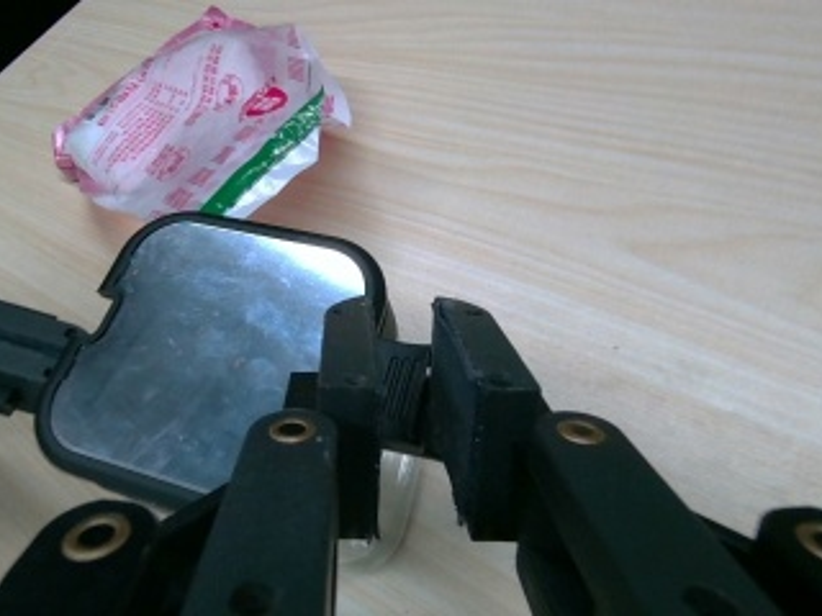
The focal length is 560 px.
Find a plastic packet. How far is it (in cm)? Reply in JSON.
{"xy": [193, 139], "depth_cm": 26.4}
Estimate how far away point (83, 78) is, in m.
0.42
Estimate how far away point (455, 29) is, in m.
0.33
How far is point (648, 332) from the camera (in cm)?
20.2
